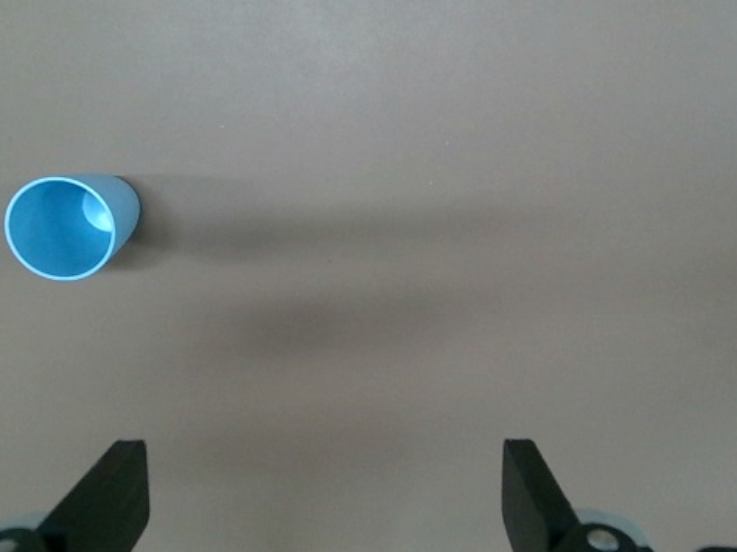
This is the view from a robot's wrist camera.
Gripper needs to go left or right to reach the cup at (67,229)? Left, that's it.
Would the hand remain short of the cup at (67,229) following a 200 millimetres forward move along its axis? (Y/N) Y
